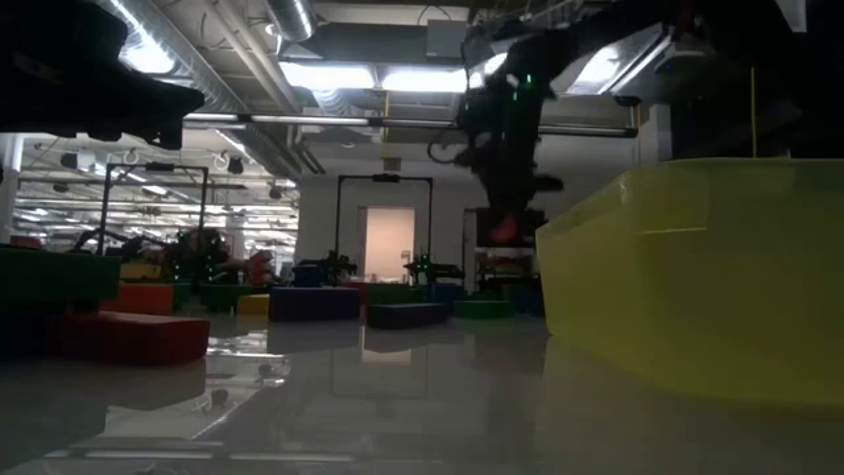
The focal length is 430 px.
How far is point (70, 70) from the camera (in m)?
0.338
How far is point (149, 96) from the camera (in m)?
0.356
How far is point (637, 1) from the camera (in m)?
0.542
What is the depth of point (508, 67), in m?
0.632
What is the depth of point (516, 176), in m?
0.650
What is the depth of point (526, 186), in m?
0.637
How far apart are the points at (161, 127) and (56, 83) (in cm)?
7.8
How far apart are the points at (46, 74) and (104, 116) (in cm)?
4.4
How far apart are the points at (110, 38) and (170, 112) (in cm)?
10.1
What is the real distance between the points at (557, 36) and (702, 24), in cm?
17.5
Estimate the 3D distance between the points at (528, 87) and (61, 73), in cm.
53.3
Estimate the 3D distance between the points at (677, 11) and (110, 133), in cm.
65.0
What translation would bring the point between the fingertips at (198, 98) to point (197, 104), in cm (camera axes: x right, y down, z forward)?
0.0, 0.6, -0.2
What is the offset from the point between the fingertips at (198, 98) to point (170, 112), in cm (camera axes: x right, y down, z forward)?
-2.1, 1.3, -0.4
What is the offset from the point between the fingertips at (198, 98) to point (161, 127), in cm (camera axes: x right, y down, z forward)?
-4.3, 2.0, 1.8
